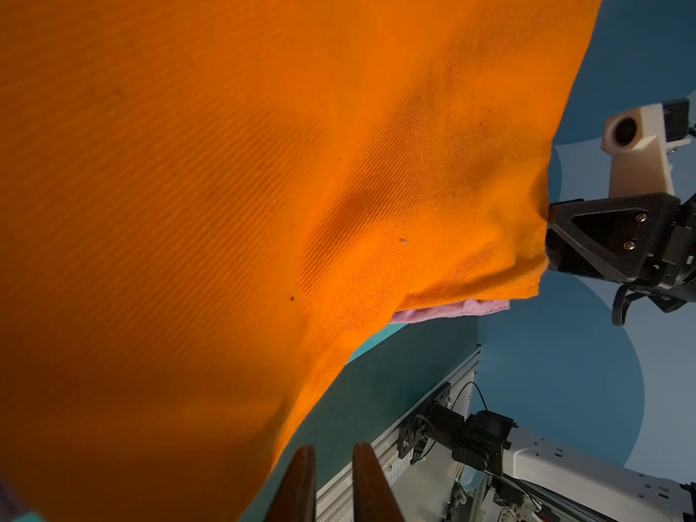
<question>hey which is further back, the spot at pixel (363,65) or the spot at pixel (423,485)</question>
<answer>spot at pixel (423,485)</answer>
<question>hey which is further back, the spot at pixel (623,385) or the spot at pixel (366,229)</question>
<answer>spot at pixel (623,385)</answer>
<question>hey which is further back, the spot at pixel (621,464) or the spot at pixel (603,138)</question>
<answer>spot at pixel (621,464)</answer>
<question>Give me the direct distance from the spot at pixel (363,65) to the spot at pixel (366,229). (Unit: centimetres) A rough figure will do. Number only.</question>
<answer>5</answer>
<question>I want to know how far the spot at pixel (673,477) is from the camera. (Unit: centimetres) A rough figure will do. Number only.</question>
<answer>59</answer>
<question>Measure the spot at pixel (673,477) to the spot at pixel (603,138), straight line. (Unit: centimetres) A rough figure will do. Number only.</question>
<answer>72</answer>
